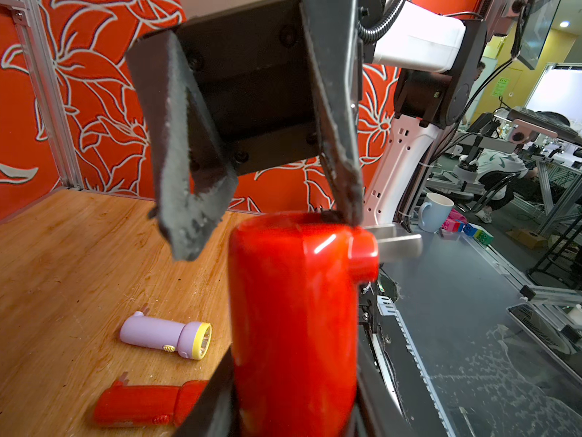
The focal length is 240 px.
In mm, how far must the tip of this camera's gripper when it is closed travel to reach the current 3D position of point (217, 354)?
340

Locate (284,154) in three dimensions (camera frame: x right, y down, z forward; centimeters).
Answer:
(-0.3, -3.2, 12.7)

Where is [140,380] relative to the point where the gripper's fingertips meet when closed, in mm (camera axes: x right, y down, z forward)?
(-204, 156, 243)

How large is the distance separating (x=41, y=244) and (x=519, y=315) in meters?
1.028

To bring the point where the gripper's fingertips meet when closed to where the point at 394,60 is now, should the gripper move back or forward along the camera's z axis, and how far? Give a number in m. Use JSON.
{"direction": "forward", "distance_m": 0.173}

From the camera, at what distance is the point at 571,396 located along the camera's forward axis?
1.341ft

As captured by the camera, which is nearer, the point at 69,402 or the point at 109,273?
the point at 69,402

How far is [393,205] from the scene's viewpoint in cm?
42.4

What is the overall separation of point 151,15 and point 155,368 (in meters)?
0.677

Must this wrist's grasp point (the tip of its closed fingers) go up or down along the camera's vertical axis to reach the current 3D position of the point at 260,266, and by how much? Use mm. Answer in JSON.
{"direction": "up", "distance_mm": 37}

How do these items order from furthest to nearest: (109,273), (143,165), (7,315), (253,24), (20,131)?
(143,165) > (20,131) > (109,273) > (7,315) > (253,24)

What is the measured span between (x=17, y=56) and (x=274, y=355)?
84.4 cm

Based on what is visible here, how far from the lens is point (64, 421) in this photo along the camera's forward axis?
29.5 cm

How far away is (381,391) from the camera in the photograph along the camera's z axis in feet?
0.230

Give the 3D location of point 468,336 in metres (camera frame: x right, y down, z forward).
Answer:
(0.350, 0.217, 0.479)

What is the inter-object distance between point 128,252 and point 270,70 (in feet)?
1.802

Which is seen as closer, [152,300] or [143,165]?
[152,300]

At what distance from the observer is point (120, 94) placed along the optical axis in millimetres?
634

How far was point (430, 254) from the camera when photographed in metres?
0.697

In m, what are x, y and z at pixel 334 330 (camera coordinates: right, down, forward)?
(0.011, 0.026, 0.062)

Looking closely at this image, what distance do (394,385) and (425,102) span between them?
0.403 m

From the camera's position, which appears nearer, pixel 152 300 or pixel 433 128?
pixel 433 128

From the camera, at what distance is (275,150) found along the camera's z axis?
12.5cm

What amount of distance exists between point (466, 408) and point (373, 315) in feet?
0.572

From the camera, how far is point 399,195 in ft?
1.359

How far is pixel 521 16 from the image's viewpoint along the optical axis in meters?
0.433

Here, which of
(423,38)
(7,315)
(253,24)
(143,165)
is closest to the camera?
(253,24)
